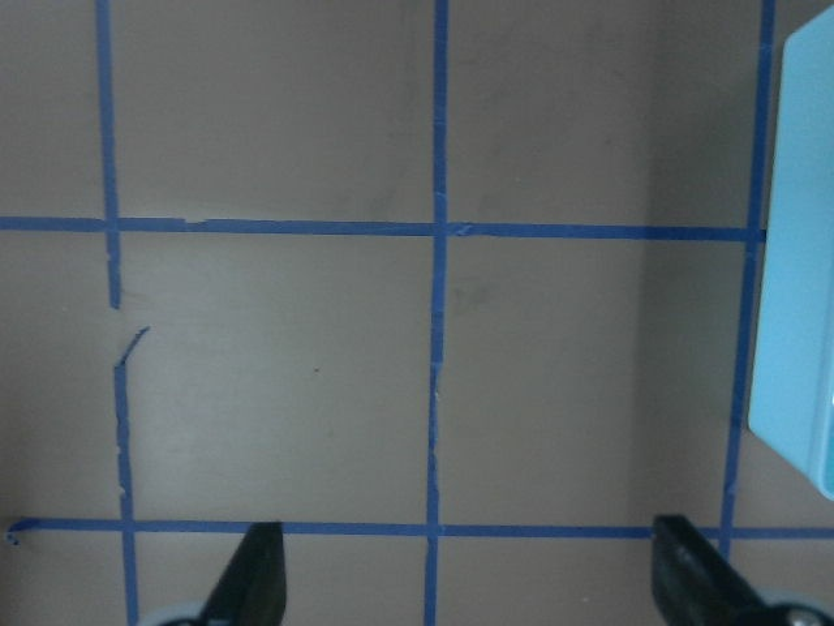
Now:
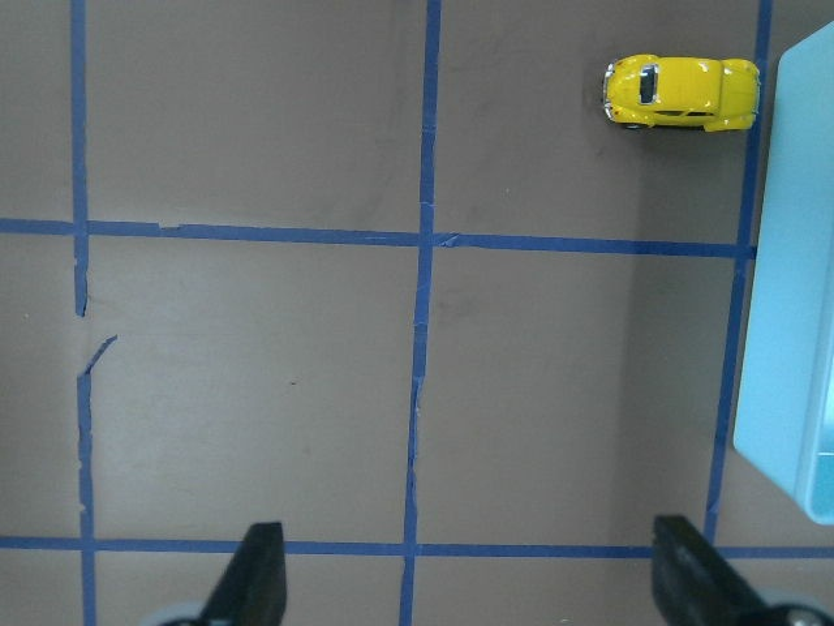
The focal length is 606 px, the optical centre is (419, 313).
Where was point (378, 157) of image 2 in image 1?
[392, 151]
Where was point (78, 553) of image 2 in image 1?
[119, 534]
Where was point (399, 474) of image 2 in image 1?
[419, 456]
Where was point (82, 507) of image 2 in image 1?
[122, 491]
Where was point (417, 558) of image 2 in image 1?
[440, 538]
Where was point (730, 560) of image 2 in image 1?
[748, 540]
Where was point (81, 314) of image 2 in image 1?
[115, 307]
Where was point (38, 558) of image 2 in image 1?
[80, 539]
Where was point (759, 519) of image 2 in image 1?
[776, 499]
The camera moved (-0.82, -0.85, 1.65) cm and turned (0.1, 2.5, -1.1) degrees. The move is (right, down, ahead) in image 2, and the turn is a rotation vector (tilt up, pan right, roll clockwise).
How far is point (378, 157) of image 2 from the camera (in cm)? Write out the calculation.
Same point in image 1: (392, 151)
Lens distortion: small
Corrected for the turn = (392, 151) rotated by (-0.1, -2.5, 1.1) degrees = (369, 151)
Disparity in x = 369 - 378 = -9 px, too small to triangulate
Depth ≈ 43.4 cm
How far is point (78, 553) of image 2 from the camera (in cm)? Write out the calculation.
Same point in image 1: (119, 534)
Lens distortion: small
Corrected for the turn = (119, 534) rotated by (-0.1, -2.5, 1.1) degrees = (81, 534)
Disparity in y = 534 - 553 = -19 px
Pixels from centre = 534 - 313 = 221 px
Depth = (focal length · move down - pixels from centre · move ahead) / disparity = (606 · (-0.85) - 221 · 1.65) / (-19) = (-515.1 - 364.65) / (-19) = -879.75 / (-19) = 46.3 cm
